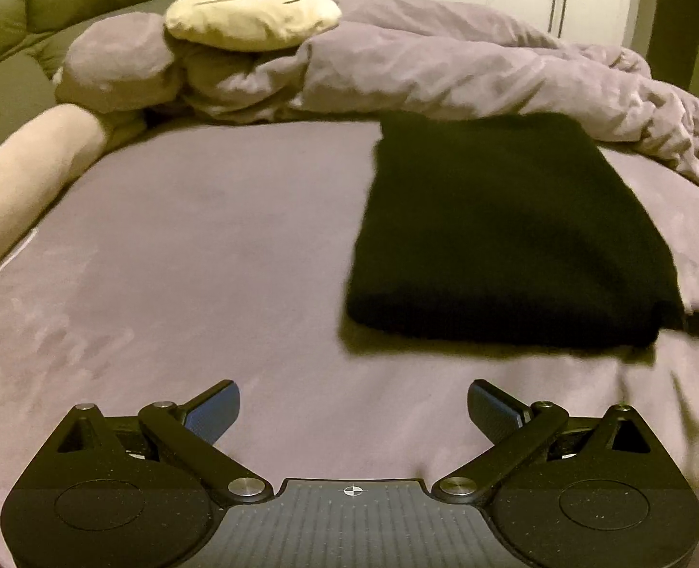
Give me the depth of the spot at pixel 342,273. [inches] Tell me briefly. Depth: 11.6 in.
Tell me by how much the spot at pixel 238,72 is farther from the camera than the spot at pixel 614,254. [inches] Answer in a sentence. I'd say 10.8 in.
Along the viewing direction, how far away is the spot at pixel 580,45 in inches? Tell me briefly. Somewhere near 28.4 in.
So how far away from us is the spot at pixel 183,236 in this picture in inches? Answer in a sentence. I'd say 13.2 in.
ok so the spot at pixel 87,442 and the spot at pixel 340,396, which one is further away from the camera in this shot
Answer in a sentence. The spot at pixel 340,396 is farther.
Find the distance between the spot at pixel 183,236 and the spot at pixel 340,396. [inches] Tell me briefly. Roughly 9.2 in in a straight line.
